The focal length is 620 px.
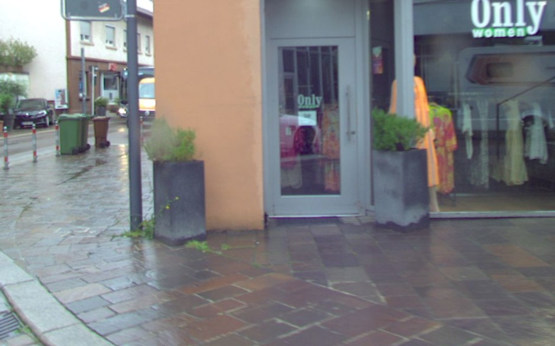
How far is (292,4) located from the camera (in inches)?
281

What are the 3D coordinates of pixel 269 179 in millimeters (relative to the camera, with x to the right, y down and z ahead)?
(-100, 64, 6851)

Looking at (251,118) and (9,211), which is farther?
(9,211)

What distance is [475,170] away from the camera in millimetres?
8851

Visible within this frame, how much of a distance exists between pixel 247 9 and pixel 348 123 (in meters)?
1.83

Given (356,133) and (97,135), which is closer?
(356,133)

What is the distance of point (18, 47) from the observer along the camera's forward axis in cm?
3261

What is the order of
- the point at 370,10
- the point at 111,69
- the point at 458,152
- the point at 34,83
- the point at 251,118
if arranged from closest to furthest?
the point at 251,118
the point at 370,10
the point at 458,152
the point at 34,83
the point at 111,69

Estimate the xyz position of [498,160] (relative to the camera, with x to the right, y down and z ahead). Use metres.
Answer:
(2.98, -0.18, 8.83)

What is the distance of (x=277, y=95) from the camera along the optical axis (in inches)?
283

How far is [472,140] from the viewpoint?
28.1ft

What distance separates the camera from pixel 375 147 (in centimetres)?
671

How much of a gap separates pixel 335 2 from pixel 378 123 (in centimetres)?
156

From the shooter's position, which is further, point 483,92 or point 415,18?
point 483,92

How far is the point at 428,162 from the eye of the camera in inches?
256

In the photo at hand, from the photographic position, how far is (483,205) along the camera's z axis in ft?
28.4

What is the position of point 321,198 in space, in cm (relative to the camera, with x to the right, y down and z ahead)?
(49, 28, 737)

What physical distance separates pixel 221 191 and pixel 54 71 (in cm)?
2889

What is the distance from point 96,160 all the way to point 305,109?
395 inches

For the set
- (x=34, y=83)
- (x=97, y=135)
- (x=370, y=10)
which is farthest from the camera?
(x=34, y=83)

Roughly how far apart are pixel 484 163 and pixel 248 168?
3.69 metres

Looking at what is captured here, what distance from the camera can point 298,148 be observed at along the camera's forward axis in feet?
27.7

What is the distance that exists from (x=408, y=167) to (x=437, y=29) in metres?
1.48
